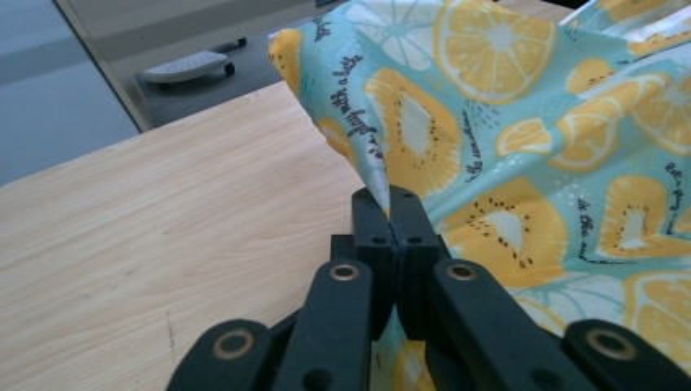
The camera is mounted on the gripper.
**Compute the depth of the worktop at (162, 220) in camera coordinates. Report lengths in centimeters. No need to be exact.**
32

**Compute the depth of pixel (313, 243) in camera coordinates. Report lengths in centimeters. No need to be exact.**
29

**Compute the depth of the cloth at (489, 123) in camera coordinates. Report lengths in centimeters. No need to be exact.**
17

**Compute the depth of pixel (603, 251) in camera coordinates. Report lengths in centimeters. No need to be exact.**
18

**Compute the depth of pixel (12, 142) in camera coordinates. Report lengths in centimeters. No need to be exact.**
108

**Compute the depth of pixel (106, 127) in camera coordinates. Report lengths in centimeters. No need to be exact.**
121

